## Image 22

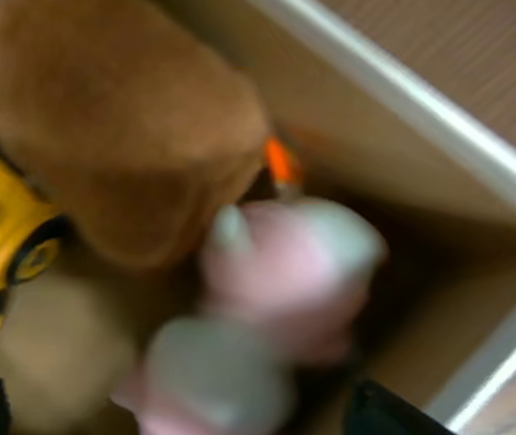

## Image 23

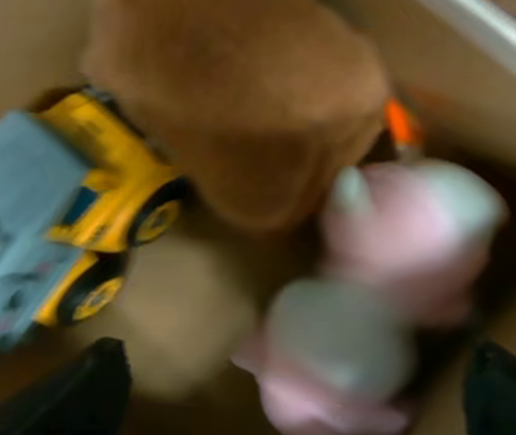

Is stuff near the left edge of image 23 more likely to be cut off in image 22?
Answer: yes
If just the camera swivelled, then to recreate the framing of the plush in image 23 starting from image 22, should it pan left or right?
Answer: left
